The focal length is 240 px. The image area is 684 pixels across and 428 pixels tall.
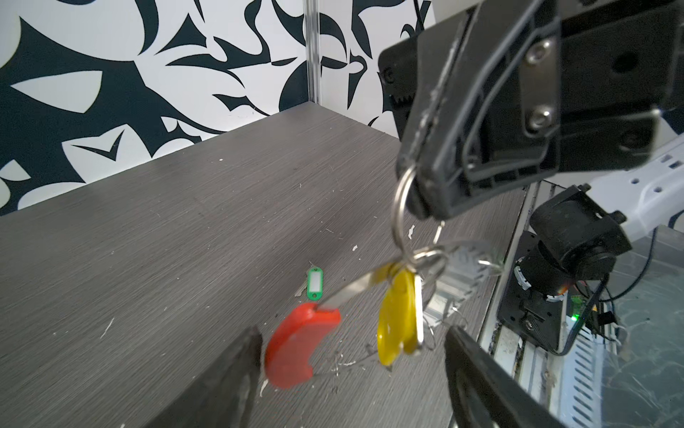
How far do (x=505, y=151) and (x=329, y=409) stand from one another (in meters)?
0.29

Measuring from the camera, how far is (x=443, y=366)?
29.1cm

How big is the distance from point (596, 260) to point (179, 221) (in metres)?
0.60

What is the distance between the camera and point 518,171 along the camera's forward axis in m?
0.08

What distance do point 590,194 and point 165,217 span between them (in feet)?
2.09

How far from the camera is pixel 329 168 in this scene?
22.29 inches

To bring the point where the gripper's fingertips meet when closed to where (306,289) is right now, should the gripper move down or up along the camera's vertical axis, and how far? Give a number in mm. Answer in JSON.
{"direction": "down", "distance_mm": 66}

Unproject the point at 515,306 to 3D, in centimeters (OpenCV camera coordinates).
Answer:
(23.4, 13.6, 34.0)

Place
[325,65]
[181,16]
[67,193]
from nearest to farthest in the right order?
[67,193] → [181,16] → [325,65]

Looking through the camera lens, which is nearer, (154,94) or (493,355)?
(493,355)

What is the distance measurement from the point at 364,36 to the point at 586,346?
0.77 meters

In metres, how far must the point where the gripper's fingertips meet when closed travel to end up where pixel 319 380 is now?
0.23

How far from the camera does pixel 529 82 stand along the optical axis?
8.5cm

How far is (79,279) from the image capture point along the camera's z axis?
340 mm

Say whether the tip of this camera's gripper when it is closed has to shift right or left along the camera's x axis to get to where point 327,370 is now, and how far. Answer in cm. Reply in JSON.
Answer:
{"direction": "left", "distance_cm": 2.7}

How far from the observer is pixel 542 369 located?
0.29m

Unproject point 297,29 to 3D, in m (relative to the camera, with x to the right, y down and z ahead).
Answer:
(-0.167, -0.512, 0.746)

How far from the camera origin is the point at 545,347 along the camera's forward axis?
304 millimetres

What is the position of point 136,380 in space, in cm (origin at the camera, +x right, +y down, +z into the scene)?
(-23.7, 18.1, 26.3)

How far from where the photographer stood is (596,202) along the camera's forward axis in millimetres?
274

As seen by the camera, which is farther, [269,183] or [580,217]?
[269,183]

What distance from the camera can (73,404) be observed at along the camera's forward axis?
24.6 centimetres

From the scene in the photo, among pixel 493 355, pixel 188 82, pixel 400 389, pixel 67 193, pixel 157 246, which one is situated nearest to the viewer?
pixel 400 389

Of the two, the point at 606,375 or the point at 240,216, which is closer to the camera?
the point at 606,375

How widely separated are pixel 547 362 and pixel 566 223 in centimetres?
16.3

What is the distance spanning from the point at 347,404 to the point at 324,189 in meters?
0.35

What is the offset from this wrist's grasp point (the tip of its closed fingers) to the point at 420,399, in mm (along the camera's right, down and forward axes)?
(78, 152, 172)
